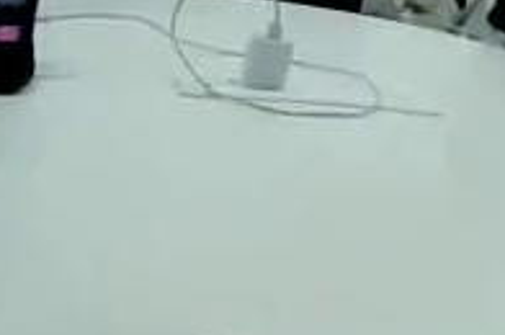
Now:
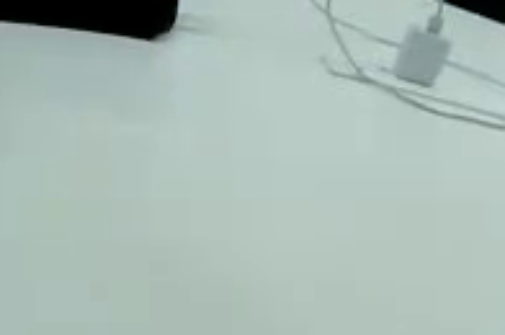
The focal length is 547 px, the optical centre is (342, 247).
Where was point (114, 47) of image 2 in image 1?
out of view
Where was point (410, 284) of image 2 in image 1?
[270, 276]
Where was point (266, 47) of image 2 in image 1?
[121, 81]
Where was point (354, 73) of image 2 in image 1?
[202, 90]
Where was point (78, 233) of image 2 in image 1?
out of view
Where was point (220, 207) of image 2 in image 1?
[90, 239]
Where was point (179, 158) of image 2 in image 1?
[49, 201]
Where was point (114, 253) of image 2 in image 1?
[3, 297]
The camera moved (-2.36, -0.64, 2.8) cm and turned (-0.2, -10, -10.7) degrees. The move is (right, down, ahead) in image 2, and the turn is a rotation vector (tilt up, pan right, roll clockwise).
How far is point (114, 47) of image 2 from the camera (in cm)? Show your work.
Same point in image 1: out of view, so can't triangulate
Estimated depth ≈ 39.6 cm
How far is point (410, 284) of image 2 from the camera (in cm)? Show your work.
Same point in image 1: (270, 276)
Lens distortion: small
Without the rotation = (270, 276) rotated by (0.2, 10, 10.7) degrees = (361, 269)
Shift in x = 361 - 410 = -49 px
Pixels from centre = 361 - 342 = 19 px
Depth = (focal length · move right - pixels from centre · move ahead) / shift = (547 · (-2.36) - 19 · 2.8) / (-49) = (-1290.92 - 53.2) / (-49) = -1344.12 / (-49) = 27.4 cm
